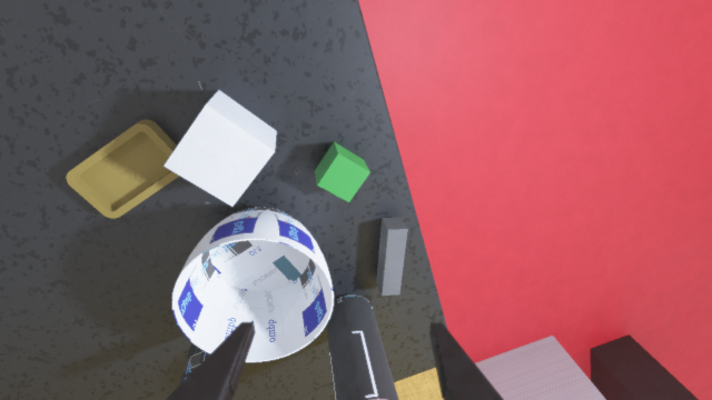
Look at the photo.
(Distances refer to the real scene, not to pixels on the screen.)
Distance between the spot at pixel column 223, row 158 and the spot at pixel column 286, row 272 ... 0.151 meters
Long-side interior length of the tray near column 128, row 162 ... 0.070 meters
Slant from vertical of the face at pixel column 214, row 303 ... 12°
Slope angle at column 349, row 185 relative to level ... 0°
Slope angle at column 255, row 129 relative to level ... 90°
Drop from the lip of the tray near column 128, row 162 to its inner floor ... 0.008 meters
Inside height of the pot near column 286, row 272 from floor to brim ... 0.075 meters
